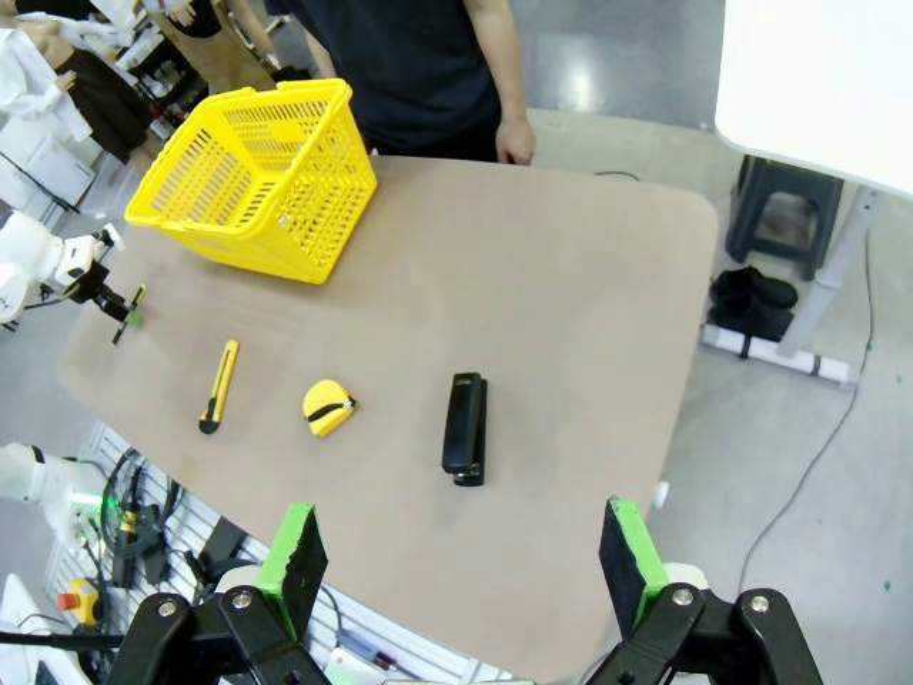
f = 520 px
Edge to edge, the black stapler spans 41 millimeters.
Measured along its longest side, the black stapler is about 120 millimeters.
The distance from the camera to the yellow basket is 802 millimeters.
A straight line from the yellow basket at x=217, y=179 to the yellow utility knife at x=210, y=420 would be 422 millimeters long.
